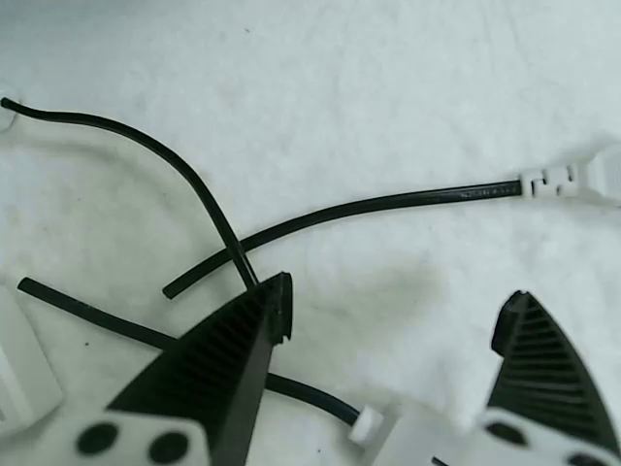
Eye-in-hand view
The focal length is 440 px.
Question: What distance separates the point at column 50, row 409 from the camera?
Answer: 16.7 centimetres

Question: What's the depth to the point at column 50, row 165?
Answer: 18.0 centimetres

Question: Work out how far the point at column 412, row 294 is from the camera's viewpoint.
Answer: 15.3 centimetres

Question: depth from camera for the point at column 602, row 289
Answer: 14.4 centimetres

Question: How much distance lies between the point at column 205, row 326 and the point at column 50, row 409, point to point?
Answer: 10.9 centimetres

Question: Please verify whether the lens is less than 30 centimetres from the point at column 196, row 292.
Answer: yes

